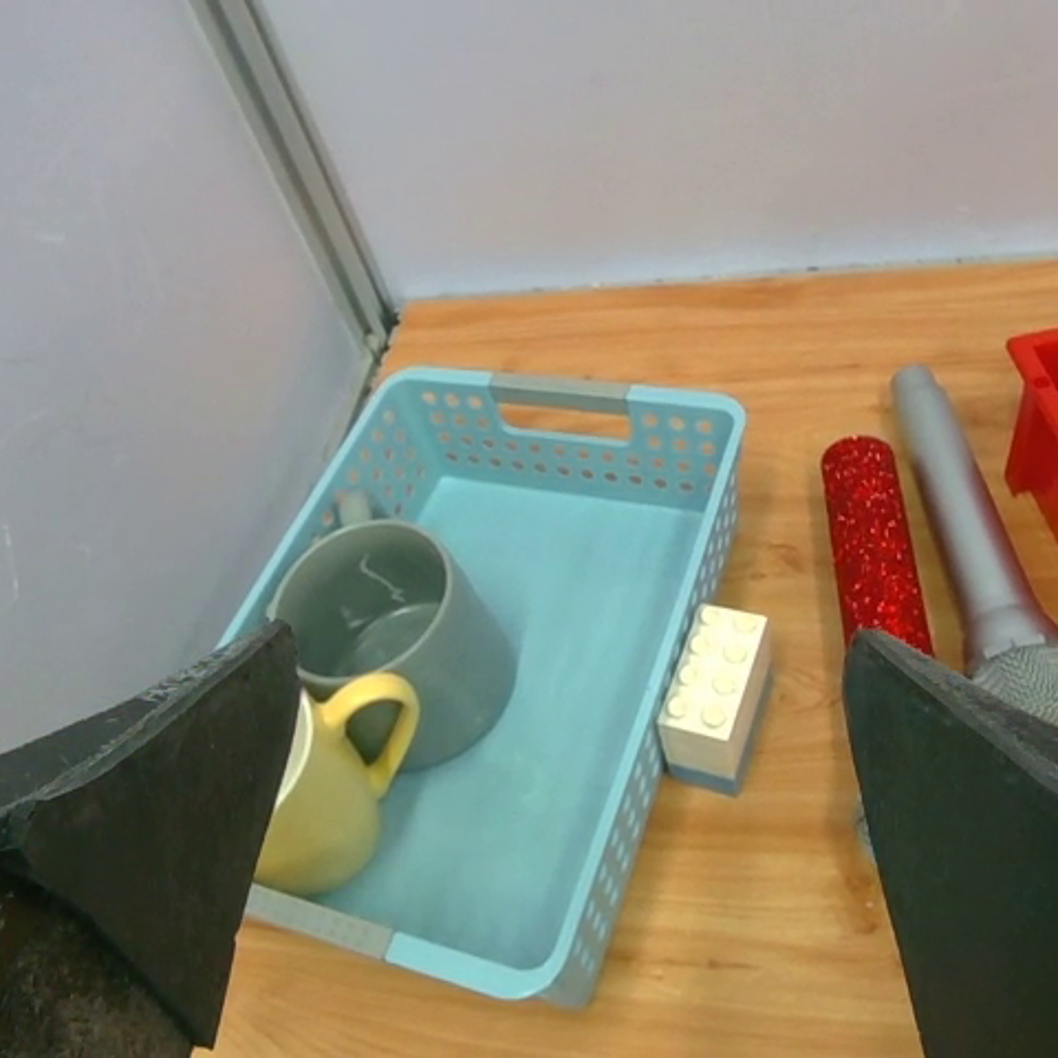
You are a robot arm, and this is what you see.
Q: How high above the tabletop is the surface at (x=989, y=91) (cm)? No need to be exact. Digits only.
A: 11
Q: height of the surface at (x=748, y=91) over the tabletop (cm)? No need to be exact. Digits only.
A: 12
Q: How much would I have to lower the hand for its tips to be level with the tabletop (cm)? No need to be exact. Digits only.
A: 30
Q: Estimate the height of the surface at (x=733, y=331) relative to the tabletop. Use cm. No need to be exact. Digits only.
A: 0
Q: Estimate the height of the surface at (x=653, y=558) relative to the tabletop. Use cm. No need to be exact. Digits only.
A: 0
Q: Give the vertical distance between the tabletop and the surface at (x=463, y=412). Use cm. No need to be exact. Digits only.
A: 6
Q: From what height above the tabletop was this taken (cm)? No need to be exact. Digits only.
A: 42
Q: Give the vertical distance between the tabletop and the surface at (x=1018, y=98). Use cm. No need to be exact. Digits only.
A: 10
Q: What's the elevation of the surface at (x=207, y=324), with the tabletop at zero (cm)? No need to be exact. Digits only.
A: 11
